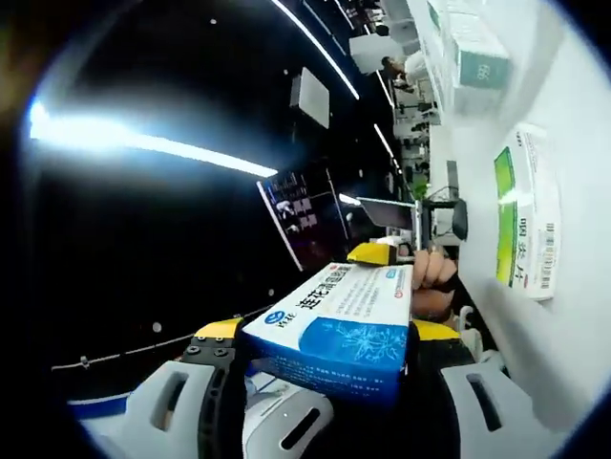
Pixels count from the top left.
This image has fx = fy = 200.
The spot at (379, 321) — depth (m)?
0.096

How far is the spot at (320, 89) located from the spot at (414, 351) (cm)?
395.7

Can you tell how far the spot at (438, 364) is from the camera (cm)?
6.1

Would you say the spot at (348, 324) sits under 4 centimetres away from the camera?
nope

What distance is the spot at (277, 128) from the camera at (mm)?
2606

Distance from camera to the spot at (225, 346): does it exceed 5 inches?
nope

